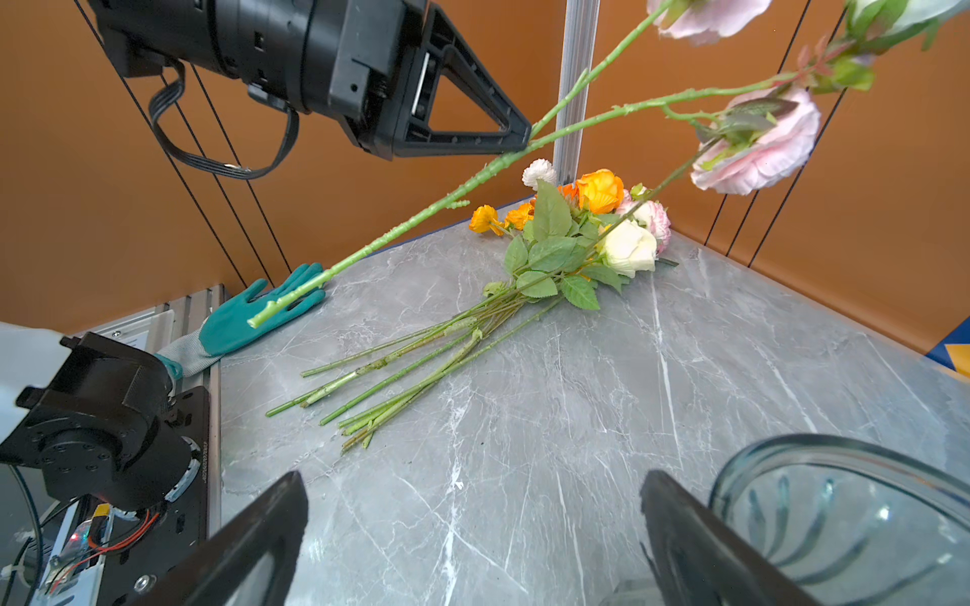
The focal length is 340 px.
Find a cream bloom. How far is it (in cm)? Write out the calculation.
Position in the image: (628, 247)
Endpoints: (607, 234), (654, 265)
Size in pixels = sqrt((654 - 607)^2 + (265 - 234)^2) = 56 px
Actual size: about 6.9 cm
Depth = focal length * actual size / size in pixels = 340 * 6.9 / 56 = 41.9 cm
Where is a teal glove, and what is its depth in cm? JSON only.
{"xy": [193, 352], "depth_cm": 45.0}
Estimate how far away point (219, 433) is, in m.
0.37
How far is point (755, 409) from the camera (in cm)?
35.6
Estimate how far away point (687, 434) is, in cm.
34.1
